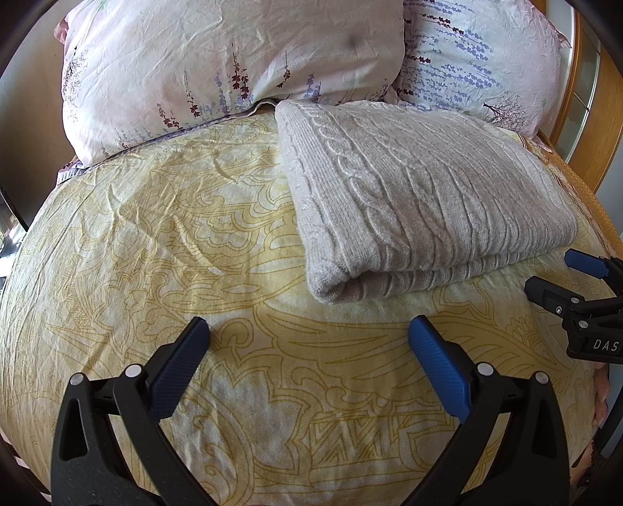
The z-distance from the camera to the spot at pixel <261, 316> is 4.6 inches.
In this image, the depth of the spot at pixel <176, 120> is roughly 9.3 inches.
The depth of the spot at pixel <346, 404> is 3.5 inches.
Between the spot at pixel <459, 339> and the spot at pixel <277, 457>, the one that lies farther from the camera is the spot at pixel <459, 339>.
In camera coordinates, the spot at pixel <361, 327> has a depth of 4.4 inches.
